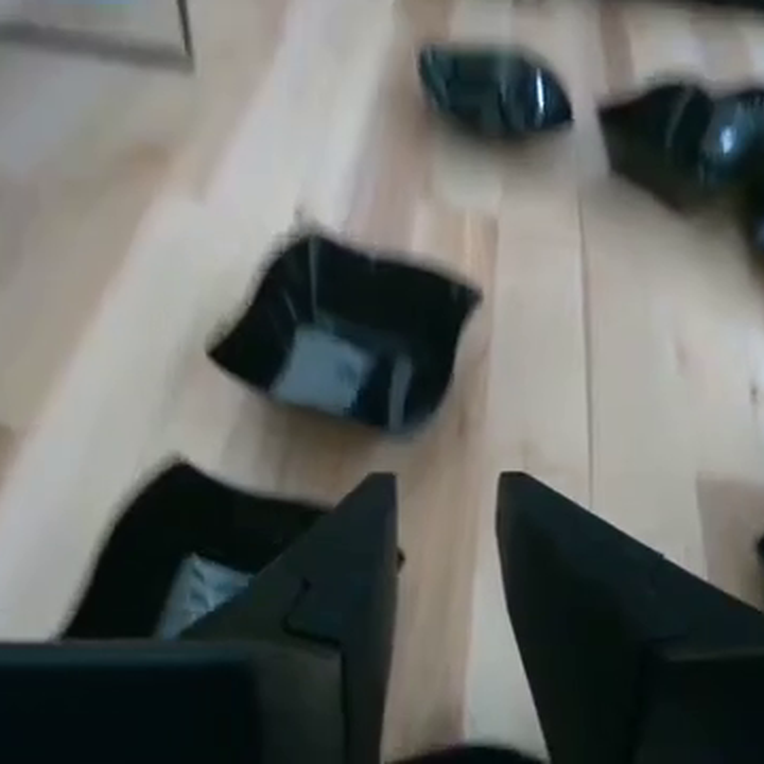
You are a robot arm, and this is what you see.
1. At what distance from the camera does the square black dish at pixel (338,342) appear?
It's about 30.6 centimetres away.
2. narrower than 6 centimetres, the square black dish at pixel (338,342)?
No
